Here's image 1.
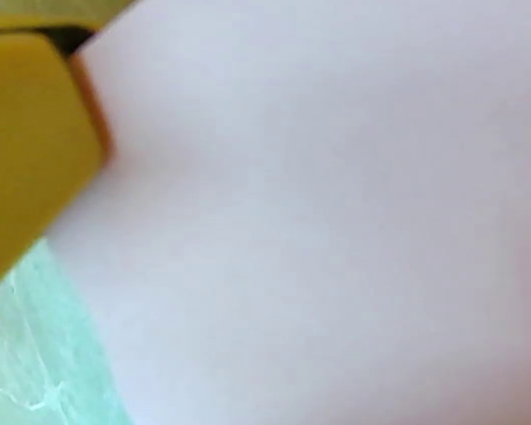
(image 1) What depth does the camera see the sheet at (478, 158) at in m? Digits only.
0.055
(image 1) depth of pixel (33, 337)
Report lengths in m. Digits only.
0.156
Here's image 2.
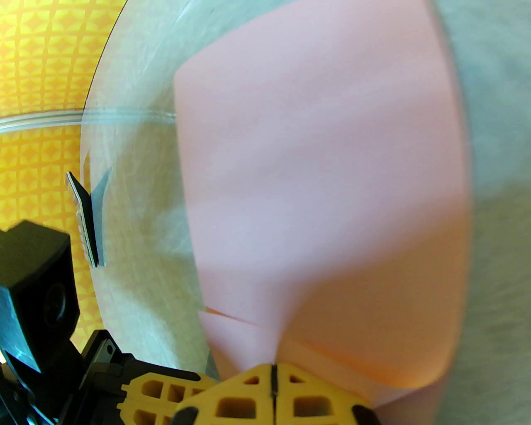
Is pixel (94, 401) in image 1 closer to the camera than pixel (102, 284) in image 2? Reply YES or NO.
YES
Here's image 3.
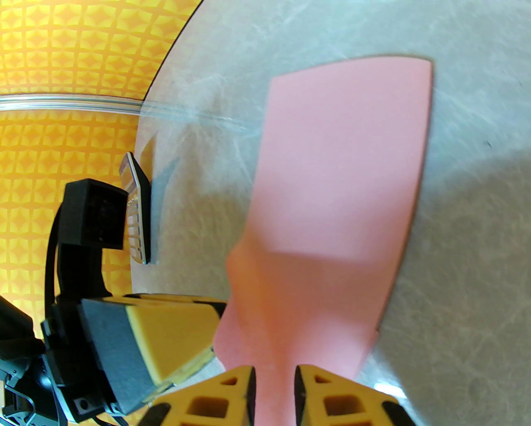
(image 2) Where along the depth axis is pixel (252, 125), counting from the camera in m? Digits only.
0.086
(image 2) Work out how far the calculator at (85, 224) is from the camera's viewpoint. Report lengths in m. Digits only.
0.389
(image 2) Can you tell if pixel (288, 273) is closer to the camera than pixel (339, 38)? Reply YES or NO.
NO
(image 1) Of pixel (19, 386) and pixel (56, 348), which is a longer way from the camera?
pixel (19, 386)
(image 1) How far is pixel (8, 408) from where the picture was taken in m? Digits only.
0.190
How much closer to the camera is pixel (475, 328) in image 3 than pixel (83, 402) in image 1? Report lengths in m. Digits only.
0.075
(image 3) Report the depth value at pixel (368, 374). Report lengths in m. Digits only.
0.096
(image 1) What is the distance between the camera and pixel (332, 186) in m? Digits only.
0.067
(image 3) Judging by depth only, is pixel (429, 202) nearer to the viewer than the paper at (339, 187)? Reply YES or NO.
YES
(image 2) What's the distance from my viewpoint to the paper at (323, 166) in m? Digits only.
0.069
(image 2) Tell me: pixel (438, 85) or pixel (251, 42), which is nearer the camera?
pixel (438, 85)
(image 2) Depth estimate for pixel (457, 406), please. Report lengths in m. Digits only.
0.045
